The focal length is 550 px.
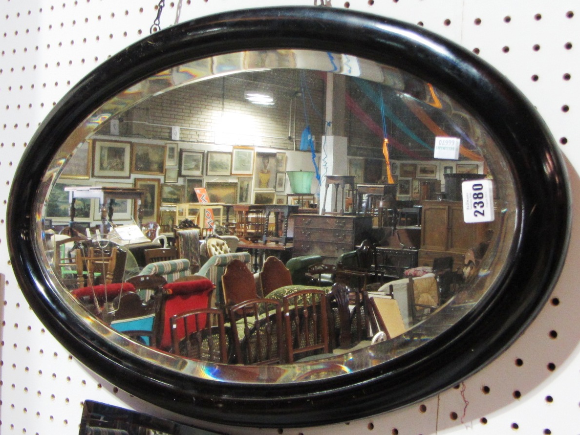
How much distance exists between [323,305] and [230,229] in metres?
0.20

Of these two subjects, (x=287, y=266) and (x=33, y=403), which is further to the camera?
(x=33, y=403)

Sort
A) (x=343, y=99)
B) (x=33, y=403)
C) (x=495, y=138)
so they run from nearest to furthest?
(x=495, y=138) → (x=343, y=99) → (x=33, y=403)

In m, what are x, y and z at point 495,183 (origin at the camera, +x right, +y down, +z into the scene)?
(0.24, -0.04, 0.63)

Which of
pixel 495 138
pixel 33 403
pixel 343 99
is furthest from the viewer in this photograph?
pixel 33 403

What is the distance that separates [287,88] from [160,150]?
0.27 metres

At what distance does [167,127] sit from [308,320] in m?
0.40

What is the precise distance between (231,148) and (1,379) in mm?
799

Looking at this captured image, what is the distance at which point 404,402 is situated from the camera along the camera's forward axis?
2.22 feet

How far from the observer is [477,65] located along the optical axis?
0.62 m

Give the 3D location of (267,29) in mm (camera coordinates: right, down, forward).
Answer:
(-31, -258, 753)

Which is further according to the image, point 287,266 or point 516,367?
point 287,266

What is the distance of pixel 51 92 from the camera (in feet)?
3.72

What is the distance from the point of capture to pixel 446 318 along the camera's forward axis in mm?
655

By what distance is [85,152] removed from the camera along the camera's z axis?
1.02m

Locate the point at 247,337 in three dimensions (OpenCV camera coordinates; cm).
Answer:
(-6, 18, 83)

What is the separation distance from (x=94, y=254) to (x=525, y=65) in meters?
0.77

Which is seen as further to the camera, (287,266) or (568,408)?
(287,266)

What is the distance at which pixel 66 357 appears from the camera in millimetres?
1102

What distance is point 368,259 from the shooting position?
0.73 m

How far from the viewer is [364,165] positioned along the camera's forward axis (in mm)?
703

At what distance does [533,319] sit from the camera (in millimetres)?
633

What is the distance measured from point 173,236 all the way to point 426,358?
46 cm
